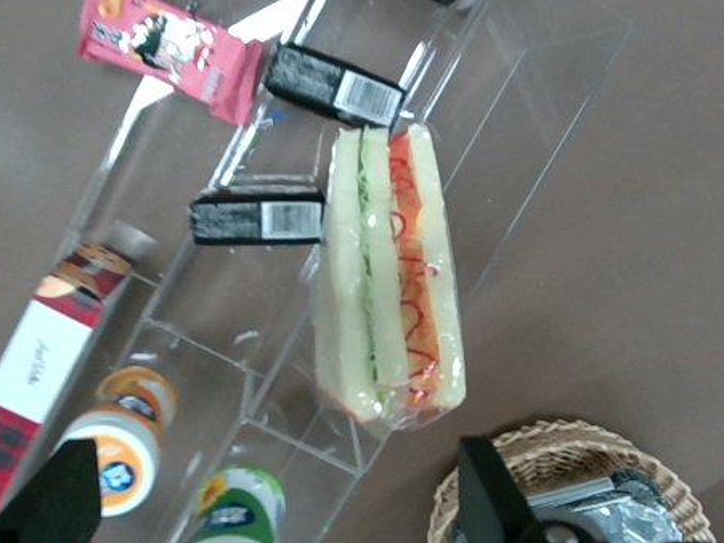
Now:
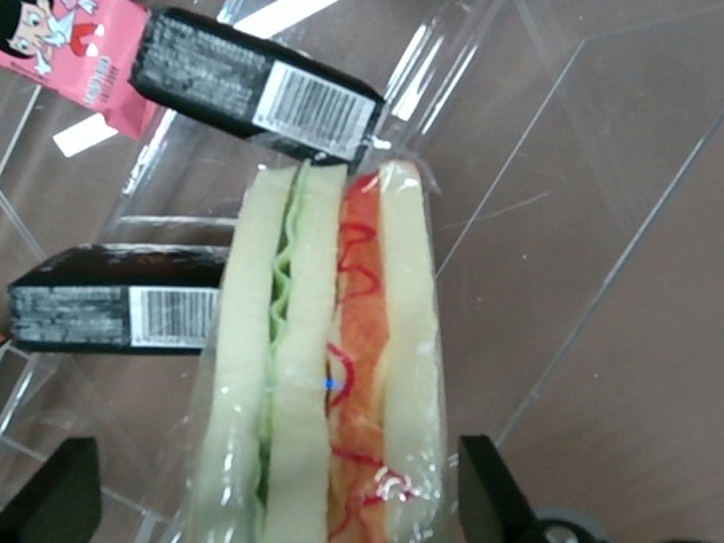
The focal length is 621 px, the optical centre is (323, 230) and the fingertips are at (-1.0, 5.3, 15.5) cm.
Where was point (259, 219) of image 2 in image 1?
[345, 156]
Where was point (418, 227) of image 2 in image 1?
[431, 157]
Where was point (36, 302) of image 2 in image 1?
[207, 213]
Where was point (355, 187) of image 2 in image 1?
[394, 139]
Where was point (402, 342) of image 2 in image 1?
[428, 208]
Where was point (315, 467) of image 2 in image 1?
[392, 263]
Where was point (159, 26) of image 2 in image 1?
[281, 52]
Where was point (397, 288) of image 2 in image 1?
[422, 186]
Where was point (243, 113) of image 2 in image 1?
[328, 100]
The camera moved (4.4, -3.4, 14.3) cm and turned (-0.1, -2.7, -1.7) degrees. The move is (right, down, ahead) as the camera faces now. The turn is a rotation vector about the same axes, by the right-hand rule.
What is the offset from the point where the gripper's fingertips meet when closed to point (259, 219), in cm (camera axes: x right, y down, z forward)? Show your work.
Same point in image 1: (345, 156)
Lens distortion: small
With the camera's turn undone = (345, 156) rotated by (0.1, 2.7, 1.7) degrees = (377, 156)
Shift in x = 377 − 259 = 118 px
Pixels from centre = 377 − 323 = 54 px
Depth = (focal length × move right − pixels from centre × move ahead) / shift = (621 × 4.4 − 54 × 14.3) / 118 = (2732.4 − 772.2) / 118 = 1960.2 / 118 = 16.6 cm
Right of the camera = (x − centre x) × depth / focal length = (259 − 323) × 16.6 / 621 = -1.7 cm
Down from the camera = (y − centre y) × depth / focal length = (219 − 230) × 16.6 / 621 = -0.3 cm
Offset = (right, down, depth) − fingertips = (-1.7, -0.3, 16.6) − (-1.0, 5.3, 15.5) = (-0.7, -5.6, 1.1) cm
Between the fingers? no
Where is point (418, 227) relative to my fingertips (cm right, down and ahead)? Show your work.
Same point in image 1: (431, 157)
Lens distortion: small
With the camera's turn undone = (431, 157) rotated by (0.1, 2.7, 1.7) degrees = (464, 159)
Shift in y = 159 − 227 = -68 px
Pixels from centre = 159 − 230 = -71 px
Depth = (focal length × move down − pixels from centre × move ahead) / shift = (621 × (-3.4) − (-71) × 14.3) / (-68) = (-2111.4 − (-1015.3)) / (-68) = -1096.1 / (-68) = 16.1 cm
Right of the camera = (x − centre x) × depth / focal length = (418 − 323) × 16.1 / 621 = 2.5 cm
Down from the camera = (y − centre y) × depth / focal length = (227 − 230) × 16.1 / 621 = -0.1 cm
Offset = (right, down, depth) − fingertips = (2.5, -0.1, 16.1) − (-1.0, 5.3, 15.5) = (3.5, -5.4, 0.6) cm
Between the fingers? no
